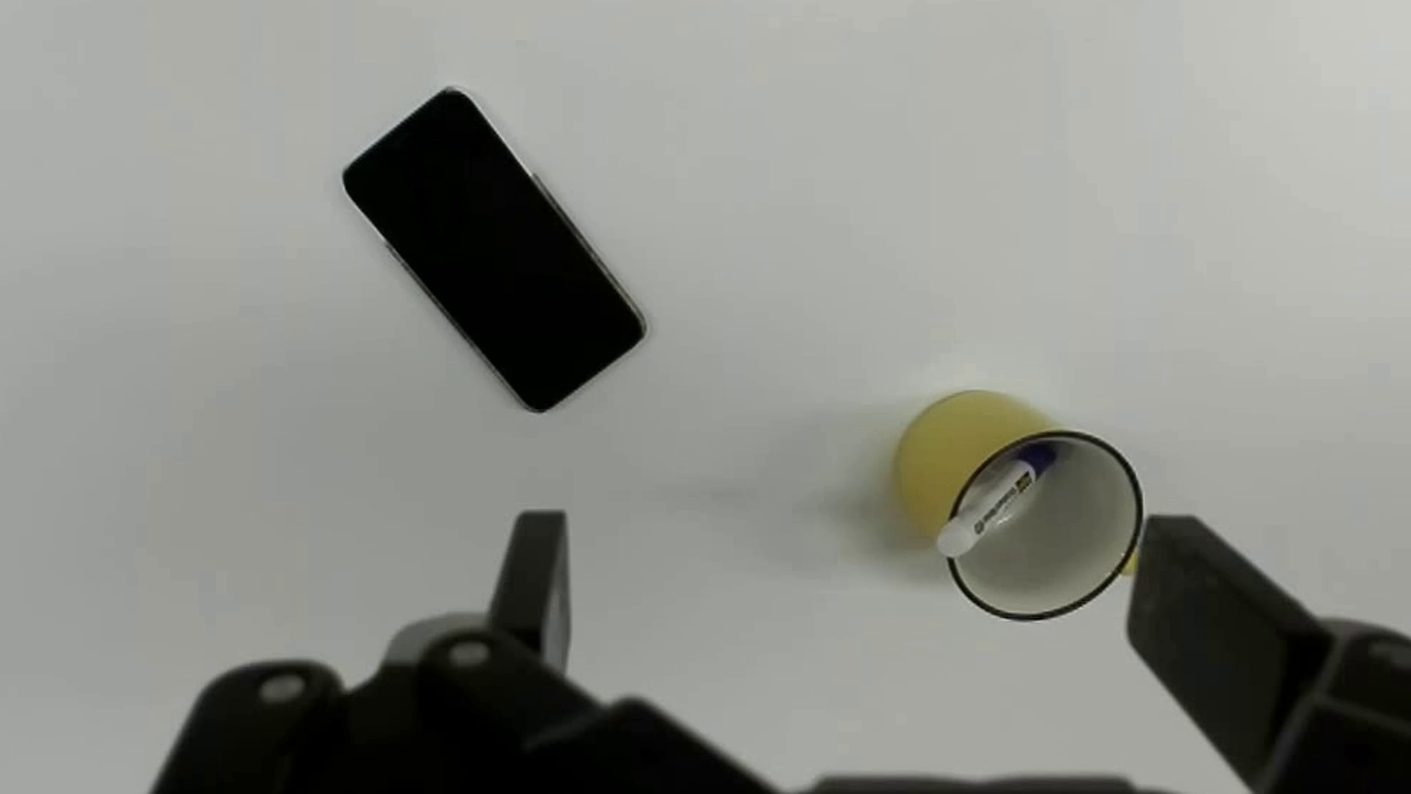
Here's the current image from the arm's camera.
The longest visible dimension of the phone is 14.6 cm.
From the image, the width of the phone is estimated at 7.3 cm.
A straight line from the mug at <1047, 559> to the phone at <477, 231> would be 32.3 cm long.
